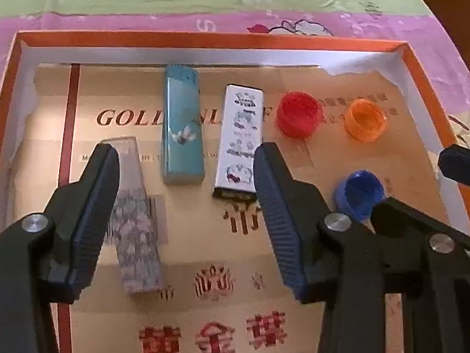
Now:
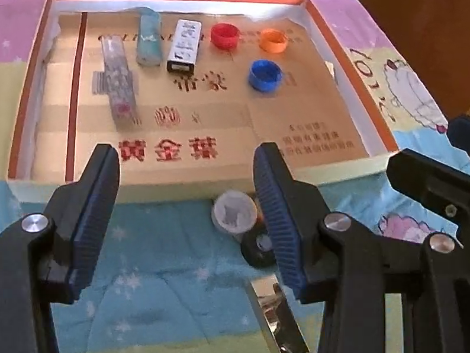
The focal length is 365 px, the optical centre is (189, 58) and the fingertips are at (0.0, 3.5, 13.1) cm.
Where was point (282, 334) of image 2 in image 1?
out of view
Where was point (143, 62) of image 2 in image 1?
[173, 181]
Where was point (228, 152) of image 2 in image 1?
[301, 331]
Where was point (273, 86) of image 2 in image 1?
[367, 210]
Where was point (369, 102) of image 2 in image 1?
out of view
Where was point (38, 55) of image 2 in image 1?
[0, 155]
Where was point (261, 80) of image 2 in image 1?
[354, 204]
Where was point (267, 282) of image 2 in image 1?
out of view
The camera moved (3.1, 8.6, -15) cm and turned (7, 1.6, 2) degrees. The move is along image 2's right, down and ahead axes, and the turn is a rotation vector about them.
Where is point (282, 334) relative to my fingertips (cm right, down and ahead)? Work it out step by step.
Match in image 1: out of view, so can't triangulate
Estimated depth ≈ 16.9 cm
Right of the camera ≈ 5.6 cm
Down from the camera ≈ 16.7 cm
Offset = (right, down, depth) − fingertips = (5.6, 16.7, 16.9) − (0.0, 3.5, 13.1) = (5.6, 13.2, 3.8) cm
If I closed now, would that point be between the fingertips? no
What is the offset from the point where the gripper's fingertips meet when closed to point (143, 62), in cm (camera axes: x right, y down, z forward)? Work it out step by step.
Match in image 1: (173, 181)
Lens distortion: small
With the camera's turn undone = (173, 181) rotated by (-7, -1.6, -2) degrees = (167, 234)
Shift in y = 234 − 62 = 172 px
Pixels from centre = 234 − 58 = 176 px
Depth = (focal length × move down − pixels from centre × move ahead) / shift = (365 × 8.6 − 176 × (-15)) / 172 = (3139 − (-2640)) / 172 = 5779 / 172 = 33.6 cm
Right of the camera = (x − centre x) × depth / focal length = (143 − 189) × 33.6 / 365 = -4.2 cm
Down from the camera = (y − centre y) × depth / focal length = (62 − 58) × 33.6 / 365 = 0.4 cm
Offset = (right, down, depth) − fingertips = (-4.2, 0.4, 33.6) − (0.0, 3.5, 13.1) = (-4.2, -3.1, 20.5) cm
If I closed now, would that point be between the fingertips? no
